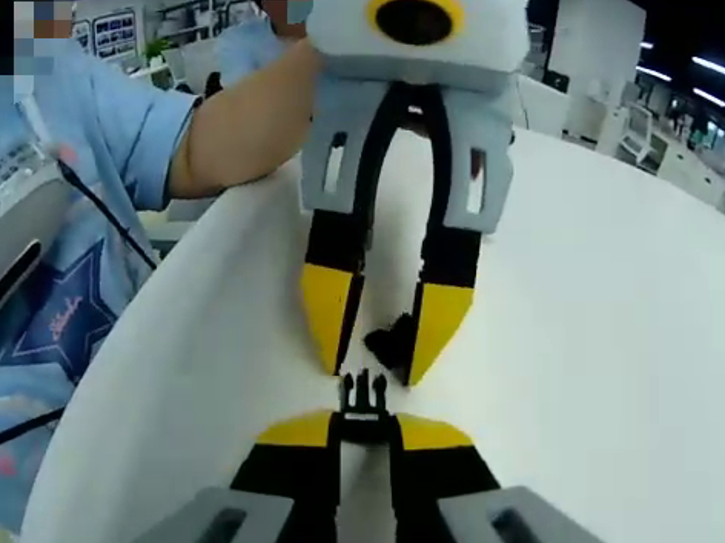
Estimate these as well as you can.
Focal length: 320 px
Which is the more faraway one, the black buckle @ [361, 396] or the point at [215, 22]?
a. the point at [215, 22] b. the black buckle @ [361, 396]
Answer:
a
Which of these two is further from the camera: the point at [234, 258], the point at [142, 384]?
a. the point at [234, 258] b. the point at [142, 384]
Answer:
a
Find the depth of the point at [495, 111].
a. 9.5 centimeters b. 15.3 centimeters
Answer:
a
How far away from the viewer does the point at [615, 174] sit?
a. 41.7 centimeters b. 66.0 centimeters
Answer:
a
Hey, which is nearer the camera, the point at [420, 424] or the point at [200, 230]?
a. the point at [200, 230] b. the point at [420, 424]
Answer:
b
